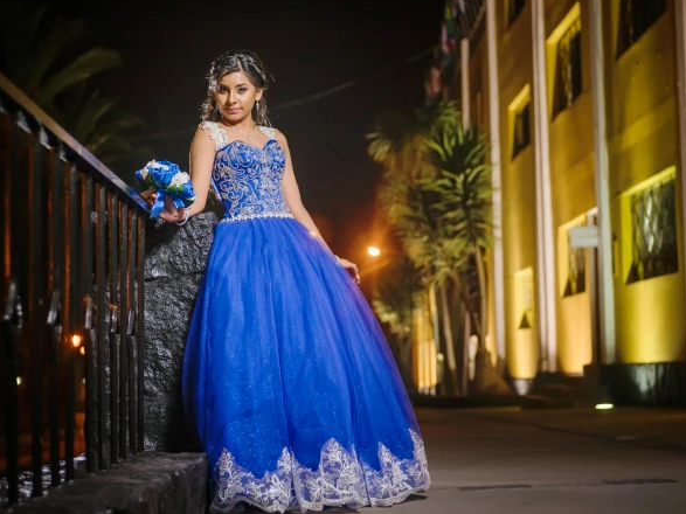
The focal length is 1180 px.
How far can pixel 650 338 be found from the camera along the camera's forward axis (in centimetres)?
1539

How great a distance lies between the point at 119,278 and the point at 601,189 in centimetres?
1342

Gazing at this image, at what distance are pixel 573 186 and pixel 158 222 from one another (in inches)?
595

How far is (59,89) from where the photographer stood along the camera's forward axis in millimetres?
18441

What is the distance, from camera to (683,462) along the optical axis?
615 centimetres

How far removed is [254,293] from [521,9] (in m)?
19.7

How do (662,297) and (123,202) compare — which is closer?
(123,202)

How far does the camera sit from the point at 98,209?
3847mm

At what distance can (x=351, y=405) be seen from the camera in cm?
469

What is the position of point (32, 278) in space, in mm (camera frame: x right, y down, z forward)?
(-751, 52, 2859)

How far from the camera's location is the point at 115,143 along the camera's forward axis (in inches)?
870

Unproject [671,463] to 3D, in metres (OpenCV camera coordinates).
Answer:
(1.70, 1.07, 6.13)

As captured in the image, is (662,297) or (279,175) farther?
(662,297)

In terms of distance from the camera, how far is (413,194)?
25.9 meters

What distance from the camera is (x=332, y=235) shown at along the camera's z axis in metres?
63.1

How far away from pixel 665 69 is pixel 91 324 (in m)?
12.0

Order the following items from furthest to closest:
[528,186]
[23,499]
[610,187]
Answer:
1. [528,186]
2. [610,187]
3. [23,499]

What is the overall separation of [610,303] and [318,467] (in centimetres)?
1324

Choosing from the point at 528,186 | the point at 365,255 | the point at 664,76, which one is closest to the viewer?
the point at 664,76

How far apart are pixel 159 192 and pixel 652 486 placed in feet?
7.94

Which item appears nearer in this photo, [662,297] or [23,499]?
[23,499]

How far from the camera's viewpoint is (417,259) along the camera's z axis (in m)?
26.1

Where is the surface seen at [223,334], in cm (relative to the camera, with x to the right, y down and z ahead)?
(-46, 30, 454)
